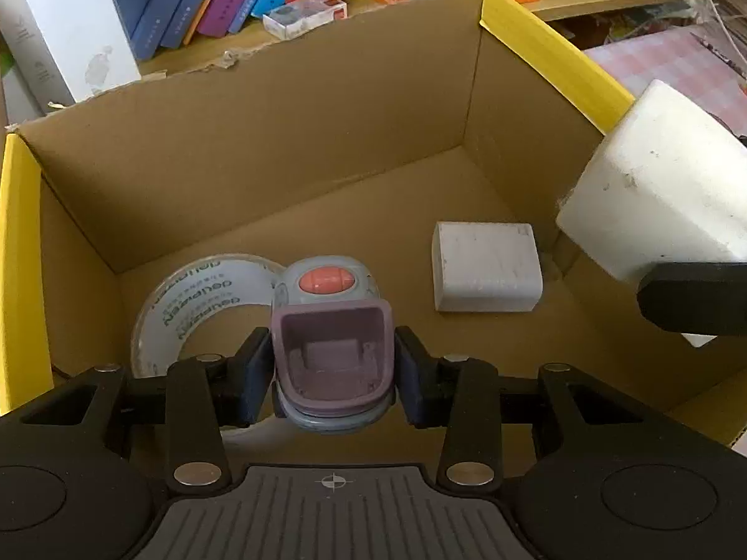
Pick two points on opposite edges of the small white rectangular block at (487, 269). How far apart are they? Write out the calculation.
Actual size ≈ 4.5 cm
Endpoints: (487, 222), (487, 313)
Apparent size = 313 - 222 = 91 px
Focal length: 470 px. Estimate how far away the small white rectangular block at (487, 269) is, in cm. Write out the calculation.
Distance from the camera = focal length · actual size / apparent size = 470 · 4.5 / 91 = 23.2 cm
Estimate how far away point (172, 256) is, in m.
0.254
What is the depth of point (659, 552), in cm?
3.5
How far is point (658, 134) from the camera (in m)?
0.082
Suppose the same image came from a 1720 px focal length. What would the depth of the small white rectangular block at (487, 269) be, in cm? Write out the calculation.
Distance from the camera = focal length · actual size / apparent size = 1720 · 4.5 / 91 = 85.1 cm
